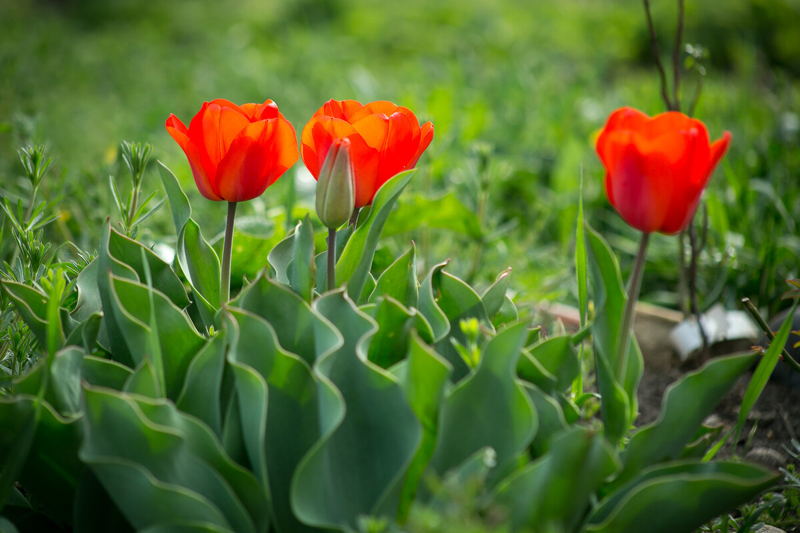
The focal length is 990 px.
(1) Estimate how far from the lens the blue-green tulip leaf at pixel (368, 236) is. Say it as you would aloud.
Solution: twenty-two inches
(2) Depth reading at the wavy-edged leaf at pixel (609, 340)? Say it as you would aloud.
Solution: twenty-one inches
(3) what is distance between the wavy-edged leaf at pixel (609, 340) and the unopened tulip bud at pixel (336, 185)
Say it as you would aloud.
Solution: seven inches
(4) Tell me if the unopened tulip bud at pixel (336, 185) is nearer to the camera than 12 inches.
Solution: no
(5) Camera-to-spot at pixel (407, 432) range? Say it as you would aloud.
Solution: nineteen inches
(6) Where along the depth axis is the spot at pixel (465, 441), counting from the camera? Say it as you would aloud.
Solution: twenty inches
(7) Give me the direct distance from the blue-green tulip leaf at pixel (368, 236) to the spot at pixel (407, 432). Say it as you would aloud.
Solution: five inches
